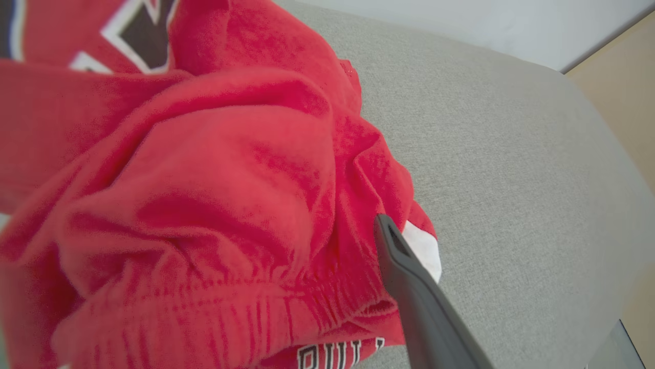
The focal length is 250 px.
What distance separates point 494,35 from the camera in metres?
0.516

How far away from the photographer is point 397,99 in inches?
8.79

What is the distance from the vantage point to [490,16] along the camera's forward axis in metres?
0.474

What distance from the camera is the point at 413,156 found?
203mm

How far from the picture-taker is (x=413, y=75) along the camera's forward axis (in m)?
0.250

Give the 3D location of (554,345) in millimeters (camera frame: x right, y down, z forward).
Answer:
(189, 117, 192)

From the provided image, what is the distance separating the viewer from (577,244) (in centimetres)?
25.1

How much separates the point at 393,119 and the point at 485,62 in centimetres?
24.0

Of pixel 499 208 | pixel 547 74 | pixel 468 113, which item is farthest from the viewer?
pixel 547 74

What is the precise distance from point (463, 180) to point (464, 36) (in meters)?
0.477

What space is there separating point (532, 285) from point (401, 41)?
0.279m

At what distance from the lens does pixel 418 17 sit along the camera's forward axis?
0.452 m

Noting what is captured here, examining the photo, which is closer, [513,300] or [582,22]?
[513,300]

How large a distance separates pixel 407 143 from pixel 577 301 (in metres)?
0.224

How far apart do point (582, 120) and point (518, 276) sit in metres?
0.391

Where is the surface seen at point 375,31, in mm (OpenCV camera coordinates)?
(57, -190, 271)

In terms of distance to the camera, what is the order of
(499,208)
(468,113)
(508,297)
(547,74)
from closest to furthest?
(508,297) → (499,208) → (468,113) → (547,74)

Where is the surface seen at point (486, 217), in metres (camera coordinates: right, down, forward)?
(0.139, 0.012, 0.210)

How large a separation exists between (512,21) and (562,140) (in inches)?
13.38

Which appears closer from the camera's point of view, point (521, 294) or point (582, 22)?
point (521, 294)

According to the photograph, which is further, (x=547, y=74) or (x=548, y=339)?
(x=547, y=74)

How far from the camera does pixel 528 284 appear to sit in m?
0.202

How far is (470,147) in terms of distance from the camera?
0.769 ft
